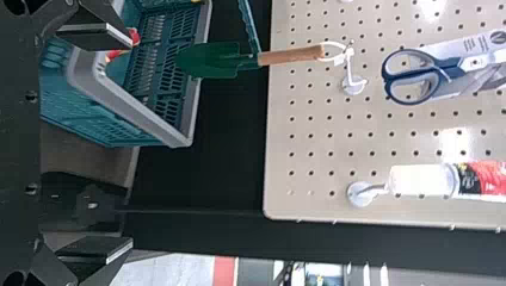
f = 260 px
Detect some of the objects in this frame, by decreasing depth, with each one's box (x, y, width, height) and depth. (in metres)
- teal plastic crate: [39, 0, 163, 147]; 0.464 m
- white pegboard hook: [341, 57, 28, 38]; 0.405 m
- white pegboard: [264, 0, 242, 229]; 0.393 m
- white pegboard hook: [347, 181, 41, 26]; 0.353 m

